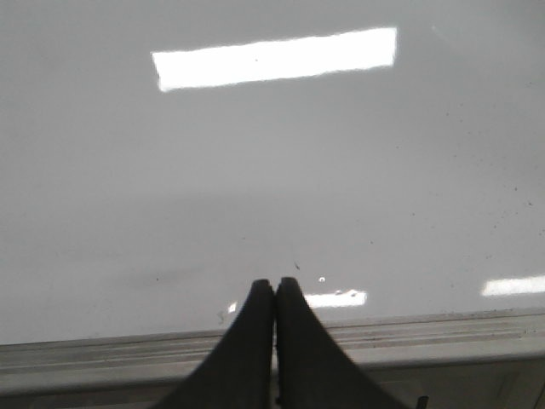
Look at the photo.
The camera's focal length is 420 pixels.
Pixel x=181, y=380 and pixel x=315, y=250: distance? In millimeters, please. Estimated: 82mm.
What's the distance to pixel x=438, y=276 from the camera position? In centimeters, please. It's about 19.3cm away.
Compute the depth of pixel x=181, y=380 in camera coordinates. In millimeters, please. Pixel x=181, y=380 sits about 177mm away.
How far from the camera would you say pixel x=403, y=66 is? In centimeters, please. Its depth is about 20.8cm.
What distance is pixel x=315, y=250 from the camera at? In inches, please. That's 7.9in.
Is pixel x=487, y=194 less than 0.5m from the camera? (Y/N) Y
